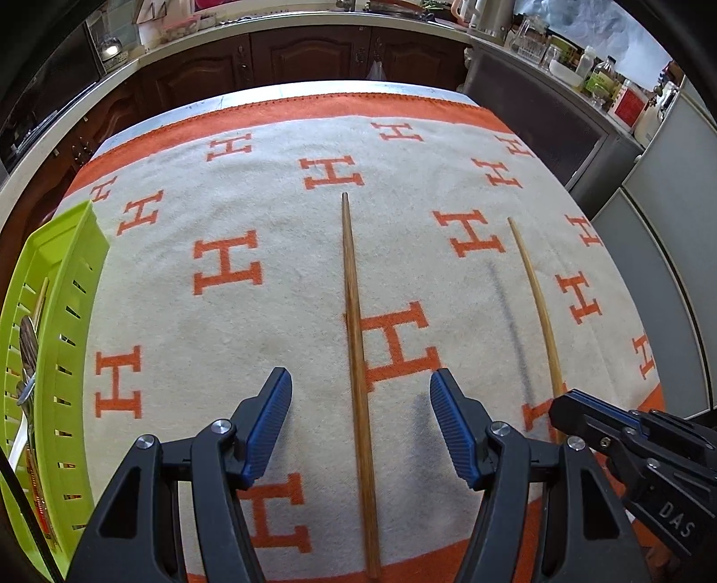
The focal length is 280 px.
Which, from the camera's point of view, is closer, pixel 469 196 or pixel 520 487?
pixel 520 487

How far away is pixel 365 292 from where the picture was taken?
0.525 ft

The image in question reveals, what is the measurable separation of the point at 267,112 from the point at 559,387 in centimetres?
38.9

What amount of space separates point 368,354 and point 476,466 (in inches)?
3.42

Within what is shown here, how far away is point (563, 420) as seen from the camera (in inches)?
3.97

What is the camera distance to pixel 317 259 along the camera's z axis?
0.550 ft

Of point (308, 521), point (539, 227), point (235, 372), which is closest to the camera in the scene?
point (308, 521)

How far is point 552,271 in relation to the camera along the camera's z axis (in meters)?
0.19

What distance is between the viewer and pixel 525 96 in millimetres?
506

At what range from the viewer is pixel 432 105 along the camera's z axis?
303 millimetres

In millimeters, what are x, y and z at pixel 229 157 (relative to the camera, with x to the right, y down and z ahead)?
(-120, -139, 212)

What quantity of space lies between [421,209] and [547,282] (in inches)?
4.59

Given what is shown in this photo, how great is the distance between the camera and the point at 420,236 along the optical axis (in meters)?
0.18

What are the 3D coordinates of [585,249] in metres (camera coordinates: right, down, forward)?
(0.236, -0.057, 0.207)

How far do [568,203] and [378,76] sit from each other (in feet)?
2.55

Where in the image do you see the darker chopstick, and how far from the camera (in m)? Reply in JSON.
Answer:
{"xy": [356, 358], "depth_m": 0.141}

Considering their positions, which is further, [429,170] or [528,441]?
[429,170]

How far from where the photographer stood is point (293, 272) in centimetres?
16.2
